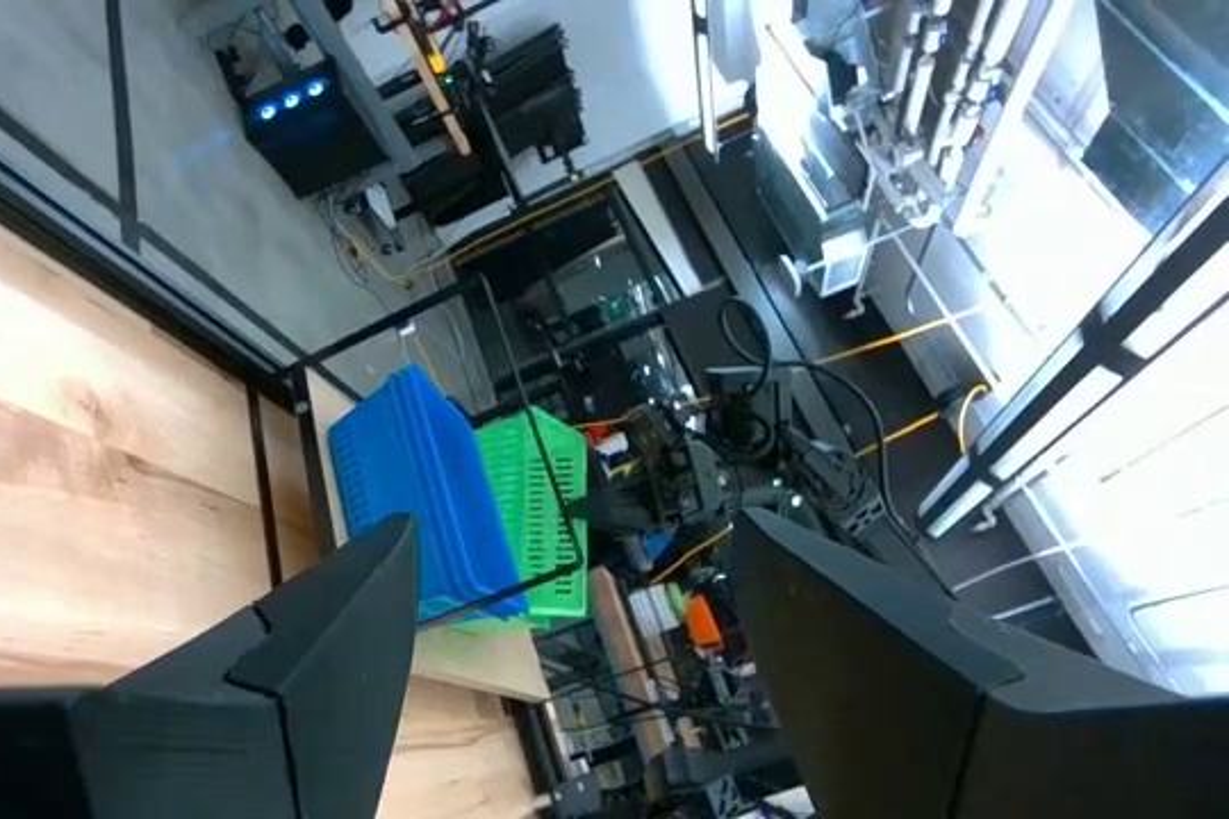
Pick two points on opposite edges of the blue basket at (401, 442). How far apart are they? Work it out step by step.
Actual size ≈ 14.2 cm
Edges: (381, 387), (451, 608)
Size in pixels = √((451 − 381)² + (608 − 387)²) = 232 px
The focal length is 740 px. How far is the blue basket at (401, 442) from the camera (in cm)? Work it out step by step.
Depth = focal length × actual size ÷ size in pixels = 740 × 14.2 ÷ 232 = 45.3 cm
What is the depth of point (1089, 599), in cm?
378.5
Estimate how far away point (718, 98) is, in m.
4.65
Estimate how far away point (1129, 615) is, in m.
3.63
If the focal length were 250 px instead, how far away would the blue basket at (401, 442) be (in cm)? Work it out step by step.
Depth = focal length × actual size ÷ size in pixels = 250 × 14.2 ÷ 232 = 15.3 cm
